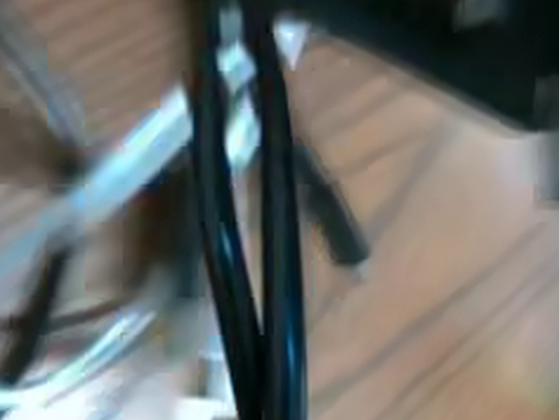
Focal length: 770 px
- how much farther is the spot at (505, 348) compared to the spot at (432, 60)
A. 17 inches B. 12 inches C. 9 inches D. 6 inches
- D.
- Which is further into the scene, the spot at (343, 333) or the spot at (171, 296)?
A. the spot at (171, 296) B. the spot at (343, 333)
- B.
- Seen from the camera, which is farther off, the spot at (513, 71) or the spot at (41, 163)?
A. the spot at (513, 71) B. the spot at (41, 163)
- B.
